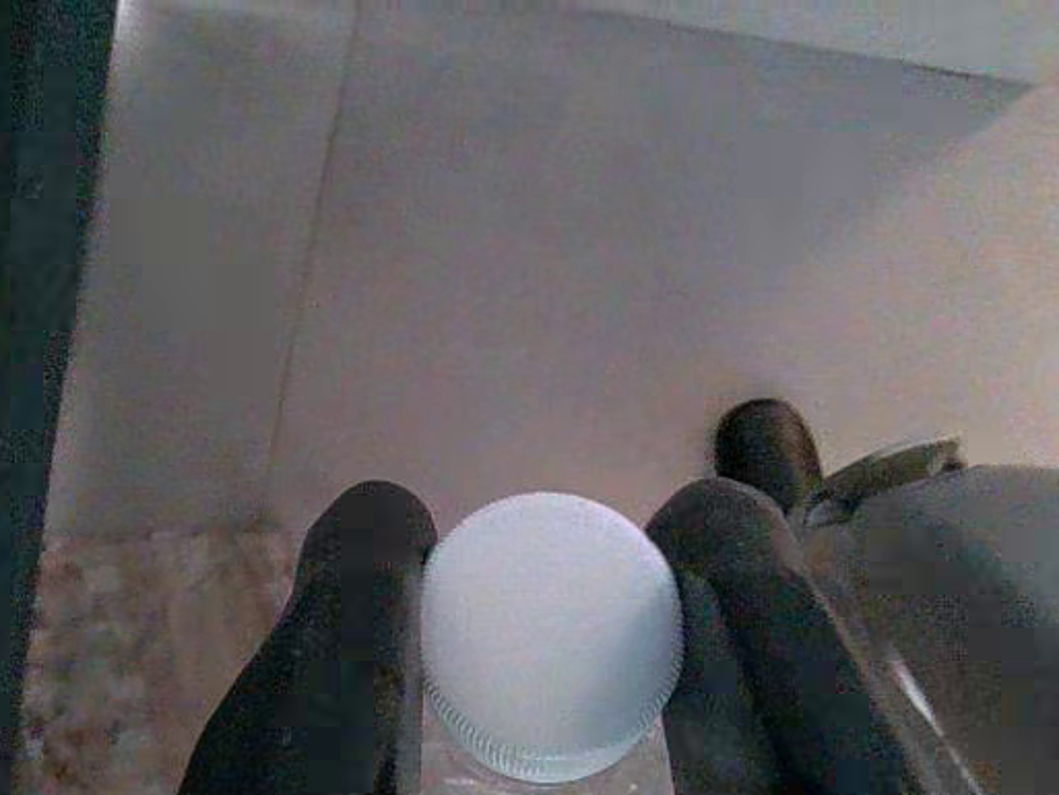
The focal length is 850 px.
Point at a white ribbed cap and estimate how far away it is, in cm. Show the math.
Pixel: (552, 630)
Opposite edges: (552, 494), (552, 781)
Size in the image = 781 − 494 = 287 px
Real size ≈ 2.9 cm
Depth = focal length × real size / size in the image = 850 × 2.9 / 287 = 8.6 cm
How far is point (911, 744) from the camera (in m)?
0.061
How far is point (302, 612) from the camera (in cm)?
7.8
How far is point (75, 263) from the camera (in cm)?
64.8
